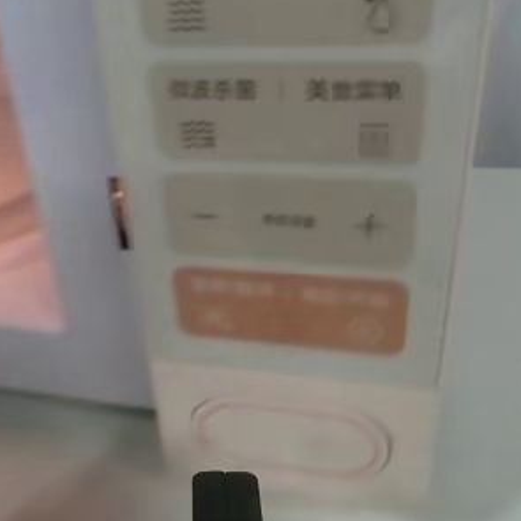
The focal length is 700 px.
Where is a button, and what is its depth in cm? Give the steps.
Position in the image: (306, 219)
Edge pixels: (169, 216), (414, 226)
Size in the image = √((414 - 169)² + (226 - 216)²) = 245 px
Real size ≈ 5.8 cm
Distance = focal length × real size / size in the image = 700 × 5.8 / 245 = 16.6 cm
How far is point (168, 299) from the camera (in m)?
0.188
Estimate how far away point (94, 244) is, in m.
0.187
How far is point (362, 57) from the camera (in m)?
0.140
